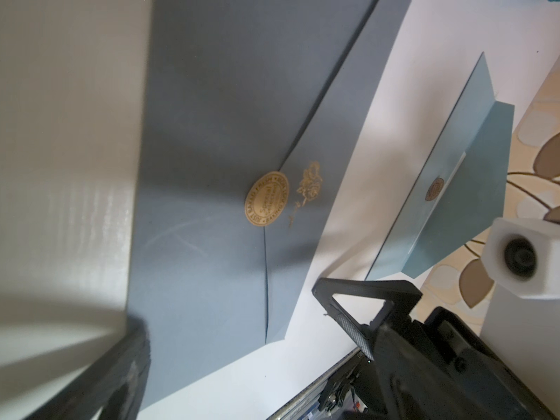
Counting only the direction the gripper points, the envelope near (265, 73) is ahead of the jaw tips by 3 centimeters.
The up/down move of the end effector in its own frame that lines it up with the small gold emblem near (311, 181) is 4 centimeters up.
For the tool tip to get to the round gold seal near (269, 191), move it 0 centimeters to the right, 4 centimeters up and 4 centimeters forward.
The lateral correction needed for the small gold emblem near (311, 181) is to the right.
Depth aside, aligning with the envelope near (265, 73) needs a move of 0 centimeters to the right and 9 centimeters up.
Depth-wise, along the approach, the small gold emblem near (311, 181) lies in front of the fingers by 6 centimeters.
